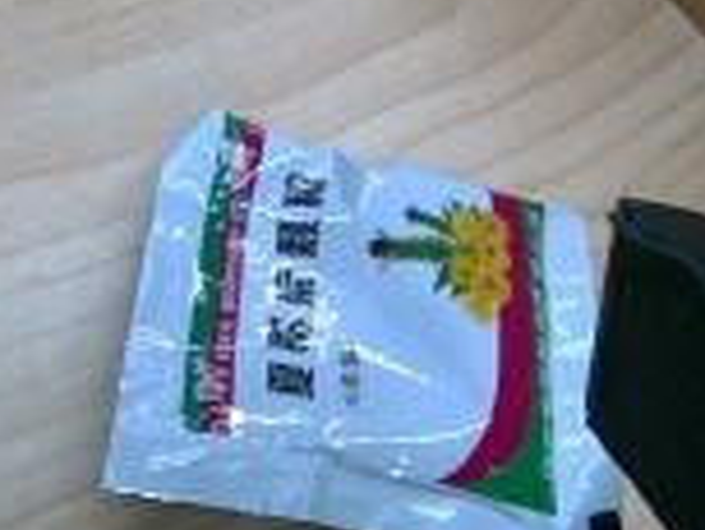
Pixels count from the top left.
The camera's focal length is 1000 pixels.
Q: How far away does the sachet @ <357, 334> sit from the point where this was shot?
(A) 159 mm
(B) 279 mm
(C) 90 mm
A: A
Q: Who is nearer to the camera, the surface at <619, 25> or the surface at <195, 76>?
(A) the surface at <619, 25>
(B) the surface at <195, 76>
A: B
Q: What's the camera depth reading for the surface at <214, 366>?
(A) 34 mm
(B) 147 mm
(C) 56 mm
(D) 90 mm
A: B
Q: Depth to the surface at <550, 472>, please.
(A) 100 mm
(B) 162 mm
A: B
Q: How far does the sachet @ <357, 334> sit from the surface at <550, 472>?
(A) 38 mm
(B) 9 mm
(C) 19 mm
(D) 5 mm
A: A
Q: Order the surface at <320, 394> and the surface at <39, 103> by distance to the camera: which is closest?
(A) the surface at <39, 103>
(B) the surface at <320, 394>
A: B
Q: I want to know how far the surface at <619, 25> is from the surface at <39, 103>.
(A) 129 mm
(B) 282 mm
A: A
